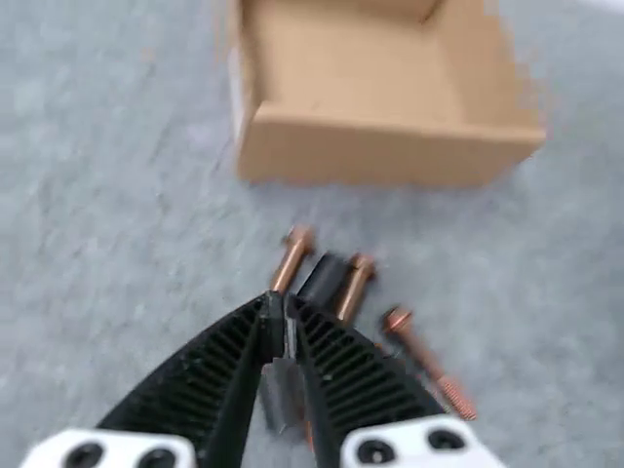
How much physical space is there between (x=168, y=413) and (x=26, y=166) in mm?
208

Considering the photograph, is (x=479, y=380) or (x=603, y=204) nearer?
(x=479, y=380)

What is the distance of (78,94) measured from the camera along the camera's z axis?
261 millimetres

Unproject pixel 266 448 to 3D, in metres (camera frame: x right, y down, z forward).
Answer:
(-0.016, 0.106, 0.211)

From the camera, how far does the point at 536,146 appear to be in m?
0.260

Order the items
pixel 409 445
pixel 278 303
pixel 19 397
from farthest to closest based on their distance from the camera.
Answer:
pixel 19 397
pixel 278 303
pixel 409 445

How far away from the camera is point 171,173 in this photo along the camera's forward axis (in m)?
0.252

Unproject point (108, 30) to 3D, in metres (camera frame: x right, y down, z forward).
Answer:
(-0.122, -0.125, 0.283)

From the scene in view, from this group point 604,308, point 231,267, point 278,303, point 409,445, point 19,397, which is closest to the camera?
point 409,445

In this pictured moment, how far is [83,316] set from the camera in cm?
21.4

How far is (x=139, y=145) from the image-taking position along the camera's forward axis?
0.838ft

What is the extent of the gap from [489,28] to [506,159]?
0.101 m

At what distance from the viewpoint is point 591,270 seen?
0.968 feet

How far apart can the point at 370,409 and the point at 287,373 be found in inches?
5.36

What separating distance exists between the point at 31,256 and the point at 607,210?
14.60 inches

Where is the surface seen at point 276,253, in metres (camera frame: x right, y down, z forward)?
(-0.014, 0.015, 0.249)

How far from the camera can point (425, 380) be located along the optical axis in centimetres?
24.0

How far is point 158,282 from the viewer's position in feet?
0.747

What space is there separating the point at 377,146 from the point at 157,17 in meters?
0.174

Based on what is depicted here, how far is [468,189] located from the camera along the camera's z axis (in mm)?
299

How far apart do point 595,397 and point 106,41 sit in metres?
0.365

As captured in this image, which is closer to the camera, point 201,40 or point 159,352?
point 159,352
